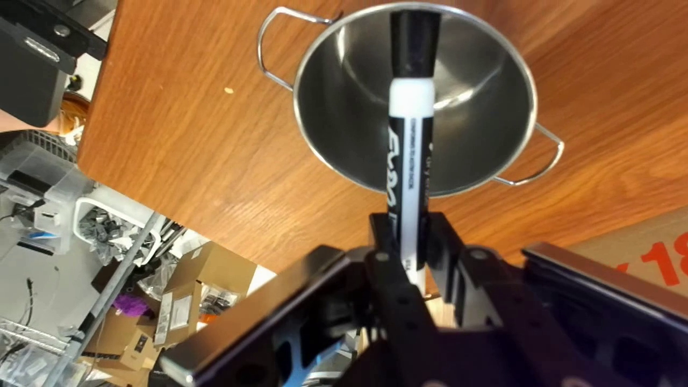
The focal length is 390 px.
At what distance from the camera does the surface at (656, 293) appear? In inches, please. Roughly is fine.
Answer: 4 in
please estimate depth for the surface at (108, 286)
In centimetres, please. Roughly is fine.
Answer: 127 cm
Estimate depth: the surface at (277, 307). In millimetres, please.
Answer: 101 mm
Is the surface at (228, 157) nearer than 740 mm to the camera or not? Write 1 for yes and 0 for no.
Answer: 1
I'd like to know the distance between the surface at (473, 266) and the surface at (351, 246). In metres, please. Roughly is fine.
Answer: 0.25 m
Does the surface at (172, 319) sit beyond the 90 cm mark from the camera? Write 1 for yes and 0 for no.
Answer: 1
